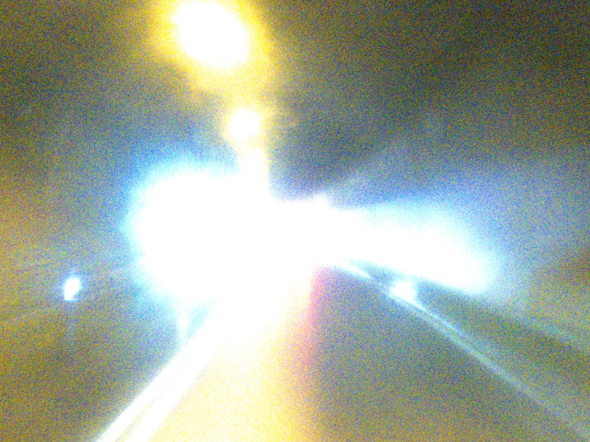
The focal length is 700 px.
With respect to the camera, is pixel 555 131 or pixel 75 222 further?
pixel 75 222

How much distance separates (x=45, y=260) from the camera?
18.4m

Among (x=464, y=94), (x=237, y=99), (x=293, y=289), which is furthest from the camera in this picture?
(x=293, y=289)

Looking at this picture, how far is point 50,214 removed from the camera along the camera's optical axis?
63.0ft

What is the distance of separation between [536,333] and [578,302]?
0.72m

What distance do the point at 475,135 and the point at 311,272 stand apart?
1637 centimetres

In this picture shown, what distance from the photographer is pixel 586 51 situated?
898 cm

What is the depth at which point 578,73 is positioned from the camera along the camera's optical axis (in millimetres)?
9419

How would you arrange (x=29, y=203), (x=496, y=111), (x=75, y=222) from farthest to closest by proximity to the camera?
(x=75, y=222) > (x=29, y=203) > (x=496, y=111)

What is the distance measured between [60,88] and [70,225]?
4.63 m

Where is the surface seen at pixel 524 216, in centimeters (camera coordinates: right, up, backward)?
(409, 8, -1232)

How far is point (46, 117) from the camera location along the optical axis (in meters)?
17.2

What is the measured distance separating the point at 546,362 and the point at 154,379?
4074mm

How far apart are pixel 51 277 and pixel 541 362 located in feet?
45.8

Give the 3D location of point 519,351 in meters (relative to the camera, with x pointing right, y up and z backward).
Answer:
(2.59, -1.44, -7.97)

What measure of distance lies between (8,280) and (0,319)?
4.33m

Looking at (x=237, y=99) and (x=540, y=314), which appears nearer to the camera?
(x=540, y=314)

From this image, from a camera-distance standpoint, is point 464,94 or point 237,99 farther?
point 237,99

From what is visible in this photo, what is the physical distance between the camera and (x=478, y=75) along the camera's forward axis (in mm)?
13136

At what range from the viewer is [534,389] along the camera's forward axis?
6715 millimetres

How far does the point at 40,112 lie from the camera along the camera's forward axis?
673 inches

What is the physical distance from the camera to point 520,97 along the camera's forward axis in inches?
466

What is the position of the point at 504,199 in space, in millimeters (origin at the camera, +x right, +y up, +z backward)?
(3865, 386, -12756)
